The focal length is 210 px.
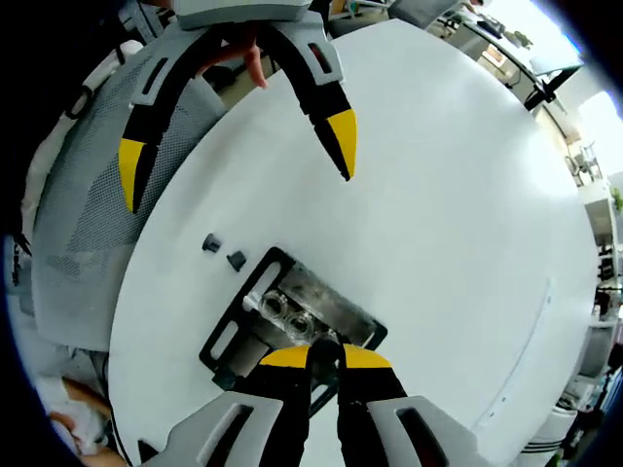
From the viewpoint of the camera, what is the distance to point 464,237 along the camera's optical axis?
197 millimetres

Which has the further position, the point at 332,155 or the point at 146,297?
the point at 146,297

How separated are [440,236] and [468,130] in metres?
0.190

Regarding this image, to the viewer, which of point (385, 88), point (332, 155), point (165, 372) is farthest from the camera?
point (385, 88)

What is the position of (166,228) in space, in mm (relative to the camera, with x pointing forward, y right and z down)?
(192, -178, -21)

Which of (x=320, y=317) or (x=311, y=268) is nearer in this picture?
(x=320, y=317)

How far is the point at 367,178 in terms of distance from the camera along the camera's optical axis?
20.1cm

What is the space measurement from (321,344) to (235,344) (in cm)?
10.0

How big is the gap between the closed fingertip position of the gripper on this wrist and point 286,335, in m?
0.033

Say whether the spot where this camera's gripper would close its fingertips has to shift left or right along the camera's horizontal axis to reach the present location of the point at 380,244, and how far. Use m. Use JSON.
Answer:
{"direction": "right", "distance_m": 0.054}

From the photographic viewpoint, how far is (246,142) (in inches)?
7.98

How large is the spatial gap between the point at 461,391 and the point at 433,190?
268mm

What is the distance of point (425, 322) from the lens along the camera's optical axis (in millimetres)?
187

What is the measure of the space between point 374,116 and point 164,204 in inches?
10.91

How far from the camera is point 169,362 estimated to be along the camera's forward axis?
6.89 inches

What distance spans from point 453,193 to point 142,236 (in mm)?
385

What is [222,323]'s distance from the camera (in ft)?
0.589

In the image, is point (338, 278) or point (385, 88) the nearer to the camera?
point (338, 278)

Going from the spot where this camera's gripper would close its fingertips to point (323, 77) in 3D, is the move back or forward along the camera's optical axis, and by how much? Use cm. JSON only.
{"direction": "back", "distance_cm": 2.8}

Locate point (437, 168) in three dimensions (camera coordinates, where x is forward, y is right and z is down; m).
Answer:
(0.205, 0.139, -0.092)

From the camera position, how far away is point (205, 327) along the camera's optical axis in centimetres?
18.2

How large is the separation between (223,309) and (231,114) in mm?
235

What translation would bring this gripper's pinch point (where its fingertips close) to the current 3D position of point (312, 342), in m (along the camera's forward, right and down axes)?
(-0.001, -0.009, 0.001)

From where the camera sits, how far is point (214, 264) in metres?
0.189

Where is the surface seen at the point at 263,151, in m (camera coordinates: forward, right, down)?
(0.202, -0.062, -0.103)

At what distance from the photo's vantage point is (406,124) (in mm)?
210

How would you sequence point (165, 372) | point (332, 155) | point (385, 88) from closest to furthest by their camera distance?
point (332, 155), point (165, 372), point (385, 88)
